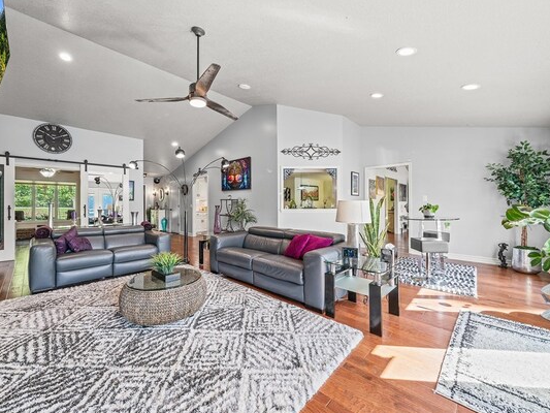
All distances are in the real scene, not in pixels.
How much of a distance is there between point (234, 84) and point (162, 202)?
23.6 ft

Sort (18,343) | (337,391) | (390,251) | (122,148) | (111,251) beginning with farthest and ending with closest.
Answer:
(122,148) → (111,251) → (390,251) → (18,343) → (337,391)

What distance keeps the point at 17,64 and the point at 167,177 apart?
20.4 ft

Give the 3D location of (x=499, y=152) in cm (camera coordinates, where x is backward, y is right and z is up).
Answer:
(-515, 413, 101)

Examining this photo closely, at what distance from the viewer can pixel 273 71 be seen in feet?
12.7

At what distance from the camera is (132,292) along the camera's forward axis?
232 cm

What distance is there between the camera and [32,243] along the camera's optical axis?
11.4 feet

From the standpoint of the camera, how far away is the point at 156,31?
312 cm

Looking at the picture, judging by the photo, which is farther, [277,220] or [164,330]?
[277,220]

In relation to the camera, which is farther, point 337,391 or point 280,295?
point 280,295

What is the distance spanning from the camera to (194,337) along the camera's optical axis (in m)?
2.28

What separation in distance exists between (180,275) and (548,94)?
5016 millimetres

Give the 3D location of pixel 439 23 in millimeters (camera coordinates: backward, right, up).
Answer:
(-2358, 1407, 1585)

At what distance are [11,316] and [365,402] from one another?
333 centimetres

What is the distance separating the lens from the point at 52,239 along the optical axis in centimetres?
378

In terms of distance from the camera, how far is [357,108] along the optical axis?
16.2 feet

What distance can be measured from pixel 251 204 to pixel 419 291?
3735 millimetres

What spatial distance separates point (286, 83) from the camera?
4.24m

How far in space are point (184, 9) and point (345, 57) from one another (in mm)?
1833

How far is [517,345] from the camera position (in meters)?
2.32

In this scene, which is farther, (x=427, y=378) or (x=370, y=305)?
(x=370, y=305)

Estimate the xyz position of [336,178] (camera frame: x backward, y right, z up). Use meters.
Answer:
(-5.50, 1.24, 0.58)

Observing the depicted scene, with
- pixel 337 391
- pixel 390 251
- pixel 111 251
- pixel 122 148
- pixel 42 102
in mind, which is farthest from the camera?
pixel 122 148
